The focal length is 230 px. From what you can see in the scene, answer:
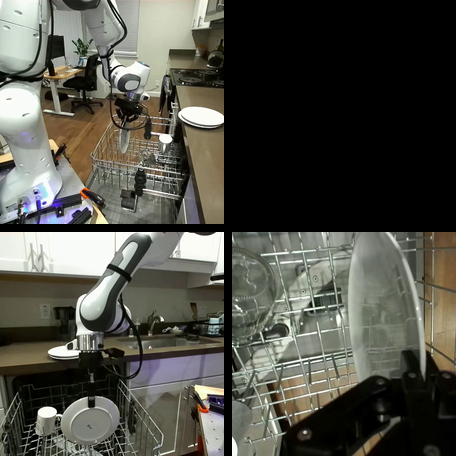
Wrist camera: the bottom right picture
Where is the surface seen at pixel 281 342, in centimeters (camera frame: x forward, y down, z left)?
(43.6, -0.2, 11.1)

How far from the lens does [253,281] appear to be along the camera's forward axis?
24.3 centimetres

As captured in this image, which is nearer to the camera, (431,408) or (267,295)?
(431,408)

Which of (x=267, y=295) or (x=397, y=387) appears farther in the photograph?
(x=267, y=295)

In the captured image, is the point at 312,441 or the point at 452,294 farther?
the point at 452,294

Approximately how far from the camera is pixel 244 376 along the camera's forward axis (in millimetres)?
418

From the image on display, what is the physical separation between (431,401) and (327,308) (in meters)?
0.33

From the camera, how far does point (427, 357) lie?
0.491ft

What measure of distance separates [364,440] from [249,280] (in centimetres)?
19.9

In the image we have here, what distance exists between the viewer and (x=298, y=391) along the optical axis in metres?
1.12

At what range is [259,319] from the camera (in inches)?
10.90

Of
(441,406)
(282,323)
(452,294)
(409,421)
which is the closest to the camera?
(409,421)

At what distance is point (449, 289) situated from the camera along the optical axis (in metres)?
0.32

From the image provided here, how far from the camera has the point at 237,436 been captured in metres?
0.36

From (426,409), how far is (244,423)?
0.39 metres

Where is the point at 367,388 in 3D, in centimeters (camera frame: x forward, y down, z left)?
(11.3, 2.2, -1.2)

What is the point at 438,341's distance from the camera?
3.728 feet

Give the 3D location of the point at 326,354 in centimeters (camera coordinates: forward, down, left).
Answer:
(44.9, 1.9, 3.3)

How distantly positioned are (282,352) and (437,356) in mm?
940

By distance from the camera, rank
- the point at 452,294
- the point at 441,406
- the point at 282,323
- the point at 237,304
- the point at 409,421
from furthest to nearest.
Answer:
the point at 452,294
the point at 282,323
the point at 237,304
the point at 441,406
the point at 409,421

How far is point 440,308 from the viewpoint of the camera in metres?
1.07

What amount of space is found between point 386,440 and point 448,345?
3.927 feet

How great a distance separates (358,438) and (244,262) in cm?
21.4
